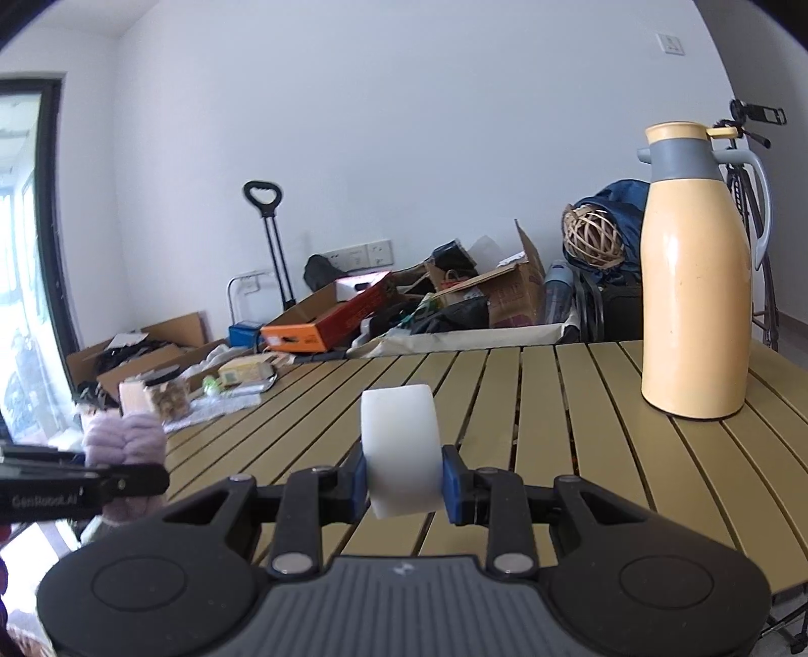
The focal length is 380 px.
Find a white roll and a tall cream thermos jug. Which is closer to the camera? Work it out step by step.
White roll: at (399, 420), depth ≈ 13.3 cm
Tall cream thermos jug: at (694, 247), depth ≈ 27.1 cm
Depths: 13.3 < 27.1
Closer: white roll
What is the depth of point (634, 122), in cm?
86.1
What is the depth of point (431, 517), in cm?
28.6
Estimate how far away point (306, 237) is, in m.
1.338
